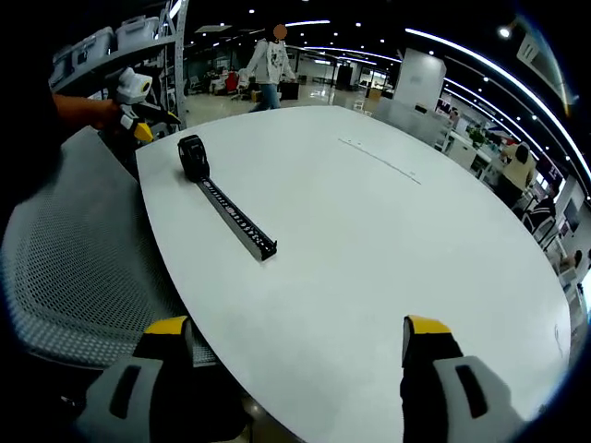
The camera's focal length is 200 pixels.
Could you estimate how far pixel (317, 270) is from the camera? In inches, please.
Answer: 9.8 in.
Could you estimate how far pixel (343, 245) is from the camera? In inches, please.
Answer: 11.1 in.
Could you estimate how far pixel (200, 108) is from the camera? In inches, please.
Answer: 135.9 in.
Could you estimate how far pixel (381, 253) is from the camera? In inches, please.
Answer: 11.0 in.
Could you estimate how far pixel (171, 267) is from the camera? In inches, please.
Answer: 8.7 in.
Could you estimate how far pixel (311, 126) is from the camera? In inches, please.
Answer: 25.9 in.
